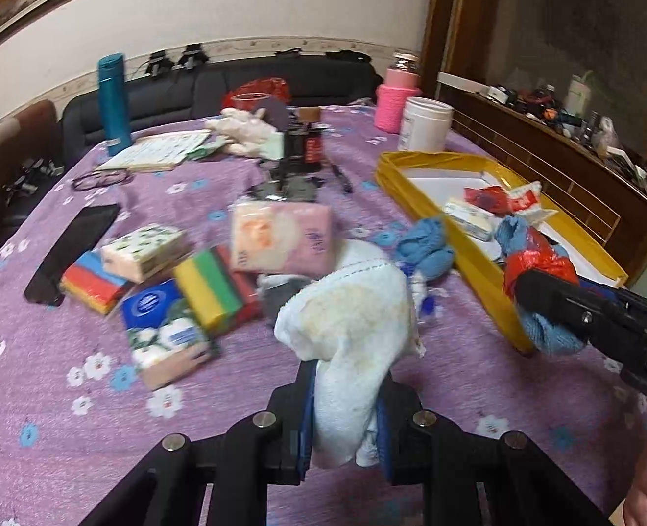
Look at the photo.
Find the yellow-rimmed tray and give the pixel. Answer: (472, 256)
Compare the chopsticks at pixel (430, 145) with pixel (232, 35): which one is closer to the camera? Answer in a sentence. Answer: I don't see the chopsticks anywhere in the frame.
